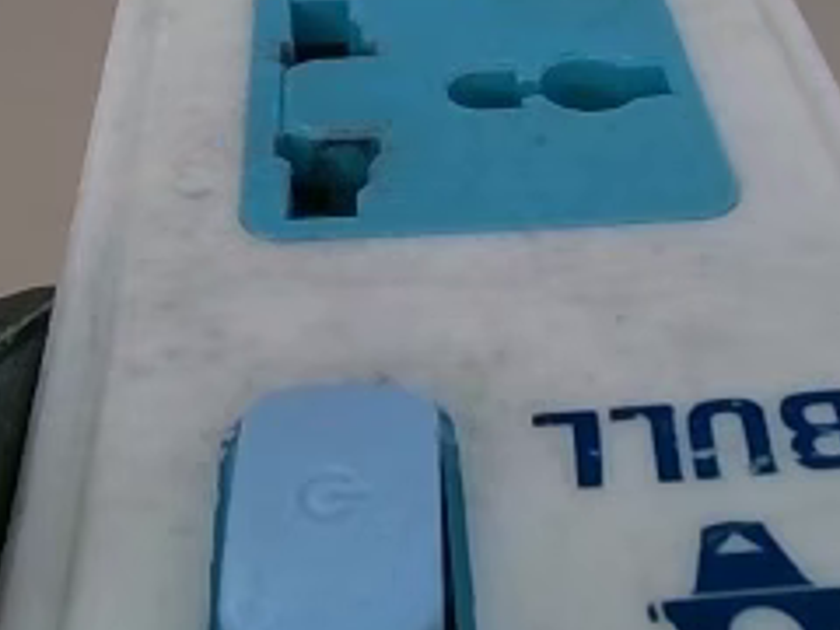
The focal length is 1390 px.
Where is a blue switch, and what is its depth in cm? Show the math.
Position in the image: (334, 607)
Endpoints: (218, 551), (446, 551)
Apparent size = 446 - 218 = 228 px
Physical size: about 1.1 cm
Depth = focal length * physical size / apparent size = 1390 * 1.1 / 228 = 6.7 cm
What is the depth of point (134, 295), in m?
0.082
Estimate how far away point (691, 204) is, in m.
0.087
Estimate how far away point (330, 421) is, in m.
0.070
